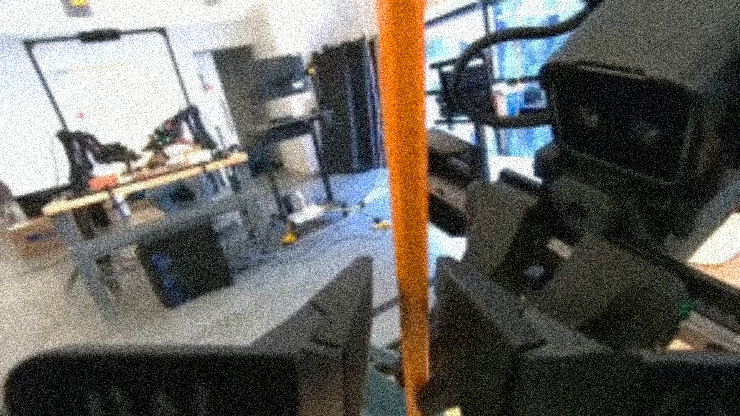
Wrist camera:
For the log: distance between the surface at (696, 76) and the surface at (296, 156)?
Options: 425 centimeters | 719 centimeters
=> 425 centimeters
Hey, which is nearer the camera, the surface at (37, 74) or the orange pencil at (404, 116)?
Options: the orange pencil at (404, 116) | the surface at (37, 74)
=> the orange pencil at (404, 116)
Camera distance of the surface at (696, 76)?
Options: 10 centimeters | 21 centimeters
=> 10 centimeters
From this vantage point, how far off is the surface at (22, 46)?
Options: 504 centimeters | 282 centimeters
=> 282 centimeters
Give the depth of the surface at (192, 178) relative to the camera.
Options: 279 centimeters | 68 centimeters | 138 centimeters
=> 279 centimeters
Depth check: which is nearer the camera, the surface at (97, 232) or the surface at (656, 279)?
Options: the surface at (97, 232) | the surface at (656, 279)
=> the surface at (656, 279)
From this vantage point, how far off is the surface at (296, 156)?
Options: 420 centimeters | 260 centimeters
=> 420 centimeters
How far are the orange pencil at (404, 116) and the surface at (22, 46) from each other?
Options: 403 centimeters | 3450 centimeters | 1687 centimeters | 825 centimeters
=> 403 centimeters
